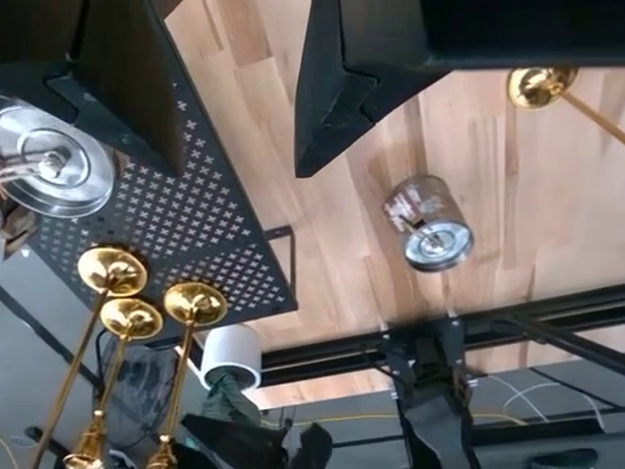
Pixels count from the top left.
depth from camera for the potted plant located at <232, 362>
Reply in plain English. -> Depth: 25.0 in.
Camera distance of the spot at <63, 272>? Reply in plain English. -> I'd estimate 16.0 in.
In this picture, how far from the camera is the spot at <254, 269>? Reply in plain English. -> 16.6 in.
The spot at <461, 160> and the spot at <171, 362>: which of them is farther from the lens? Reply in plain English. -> The farther one is the spot at <171, 362>.
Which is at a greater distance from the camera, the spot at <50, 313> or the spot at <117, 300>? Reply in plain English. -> The spot at <50, 313>, by depth.
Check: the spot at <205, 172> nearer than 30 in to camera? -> Yes
